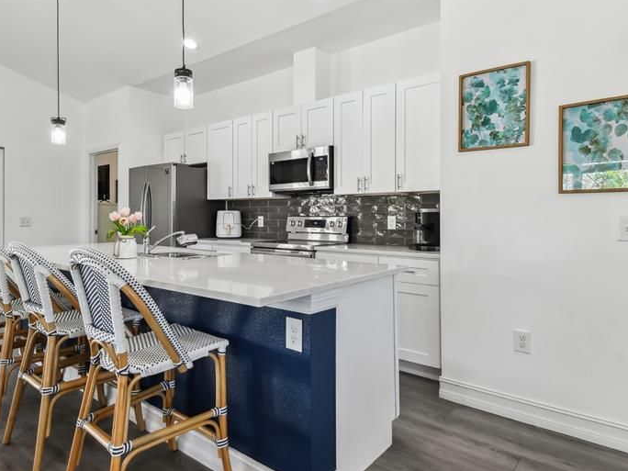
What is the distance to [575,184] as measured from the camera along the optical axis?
240 cm

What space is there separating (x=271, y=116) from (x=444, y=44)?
1.95 m

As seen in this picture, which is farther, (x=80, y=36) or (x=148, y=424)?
(x=80, y=36)

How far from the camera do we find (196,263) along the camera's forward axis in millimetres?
2343

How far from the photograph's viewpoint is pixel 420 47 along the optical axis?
12.1 feet

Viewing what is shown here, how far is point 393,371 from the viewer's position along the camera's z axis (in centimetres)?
227

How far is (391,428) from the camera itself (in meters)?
2.33

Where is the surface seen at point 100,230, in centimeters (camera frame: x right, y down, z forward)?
(-292, -7, 582)

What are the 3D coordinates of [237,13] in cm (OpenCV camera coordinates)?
(-65, -187, 355)

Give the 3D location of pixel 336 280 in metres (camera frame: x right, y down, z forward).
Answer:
(0.08, 0.17, 1.71)

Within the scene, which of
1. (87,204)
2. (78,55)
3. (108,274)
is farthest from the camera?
(87,204)

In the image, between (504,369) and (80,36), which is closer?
(504,369)

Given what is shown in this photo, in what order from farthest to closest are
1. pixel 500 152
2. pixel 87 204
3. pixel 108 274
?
pixel 87 204, pixel 500 152, pixel 108 274

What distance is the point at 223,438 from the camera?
1832 millimetres

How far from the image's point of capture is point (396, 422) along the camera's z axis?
2527 mm

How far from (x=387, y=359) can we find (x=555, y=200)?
1255mm

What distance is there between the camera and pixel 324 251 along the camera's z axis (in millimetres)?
3653

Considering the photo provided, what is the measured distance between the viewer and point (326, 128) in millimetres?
3894

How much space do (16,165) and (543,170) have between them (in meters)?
5.74

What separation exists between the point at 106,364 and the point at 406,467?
139cm

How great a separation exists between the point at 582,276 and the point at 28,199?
590 centimetres

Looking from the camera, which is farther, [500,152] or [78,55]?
[78,55]

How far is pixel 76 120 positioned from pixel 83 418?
5196 mm
